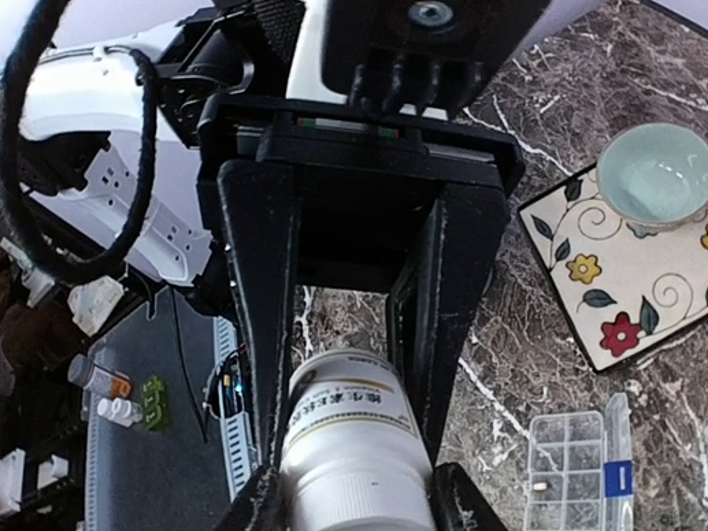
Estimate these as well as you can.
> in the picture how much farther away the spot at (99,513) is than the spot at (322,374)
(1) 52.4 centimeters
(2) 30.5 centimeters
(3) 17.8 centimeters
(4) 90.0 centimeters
1
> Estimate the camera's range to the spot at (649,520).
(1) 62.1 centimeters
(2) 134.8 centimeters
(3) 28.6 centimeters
3
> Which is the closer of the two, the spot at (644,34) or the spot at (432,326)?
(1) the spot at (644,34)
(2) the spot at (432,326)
2
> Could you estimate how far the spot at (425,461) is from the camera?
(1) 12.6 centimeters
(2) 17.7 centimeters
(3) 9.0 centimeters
3
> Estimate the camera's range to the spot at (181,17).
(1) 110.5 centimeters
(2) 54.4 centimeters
2
